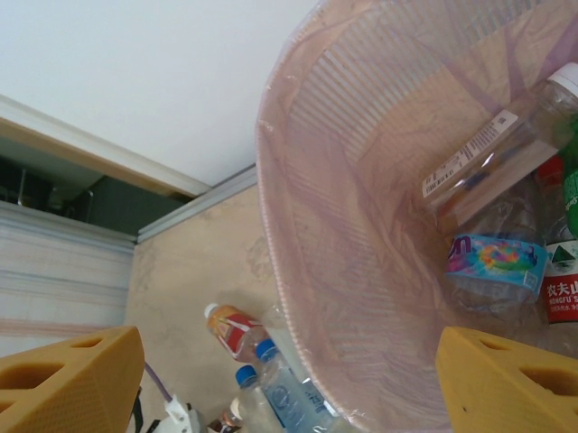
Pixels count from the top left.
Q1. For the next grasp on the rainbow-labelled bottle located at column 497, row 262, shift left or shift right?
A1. right

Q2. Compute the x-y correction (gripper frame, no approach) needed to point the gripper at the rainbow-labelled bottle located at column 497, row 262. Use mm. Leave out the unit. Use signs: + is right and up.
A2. (165, -88)

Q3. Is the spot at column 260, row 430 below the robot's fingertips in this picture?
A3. yes

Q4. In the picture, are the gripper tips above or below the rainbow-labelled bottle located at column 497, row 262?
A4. below

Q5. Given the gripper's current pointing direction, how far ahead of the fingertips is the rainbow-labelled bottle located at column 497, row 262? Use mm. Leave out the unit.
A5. 168

